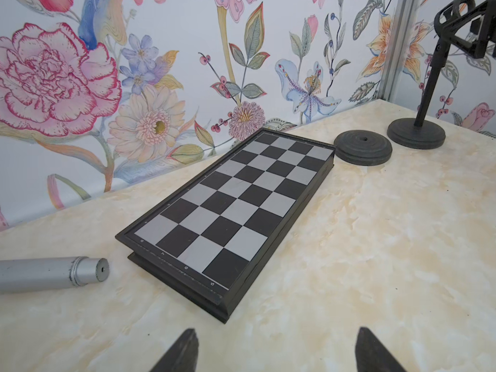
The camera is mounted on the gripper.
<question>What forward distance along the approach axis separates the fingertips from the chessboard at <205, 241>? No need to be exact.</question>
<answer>Approx. 6 inches</answer>
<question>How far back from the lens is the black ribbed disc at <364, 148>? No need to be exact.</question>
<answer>Approx. 18 inches</answer>
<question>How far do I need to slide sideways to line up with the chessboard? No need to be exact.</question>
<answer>Left by 3 inches</answer>
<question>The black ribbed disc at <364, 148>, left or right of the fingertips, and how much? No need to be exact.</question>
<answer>Right by 6 inches</answer>
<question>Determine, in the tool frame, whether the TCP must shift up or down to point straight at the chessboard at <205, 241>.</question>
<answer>Down</answer>
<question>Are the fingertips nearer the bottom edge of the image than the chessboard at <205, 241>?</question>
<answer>Yes</answer>
